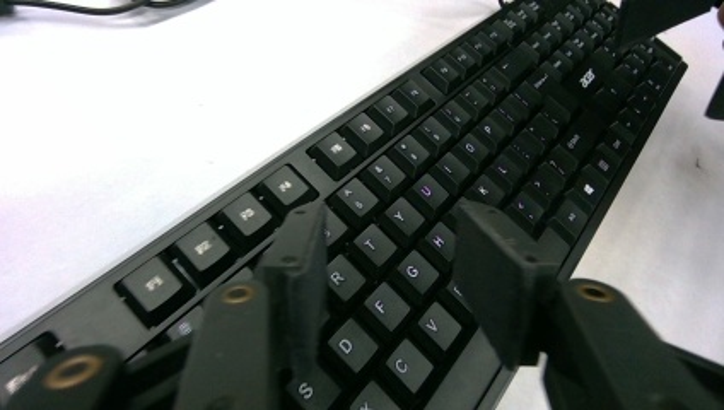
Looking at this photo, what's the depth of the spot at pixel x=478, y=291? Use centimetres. 9.0 cm
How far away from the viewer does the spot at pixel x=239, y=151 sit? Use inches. 6.8 in
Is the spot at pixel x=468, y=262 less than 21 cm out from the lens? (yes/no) yes
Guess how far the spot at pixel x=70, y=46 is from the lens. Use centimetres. 17.7 cm
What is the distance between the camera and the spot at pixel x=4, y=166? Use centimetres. 14.4 cm
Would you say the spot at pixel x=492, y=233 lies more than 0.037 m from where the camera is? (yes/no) yes
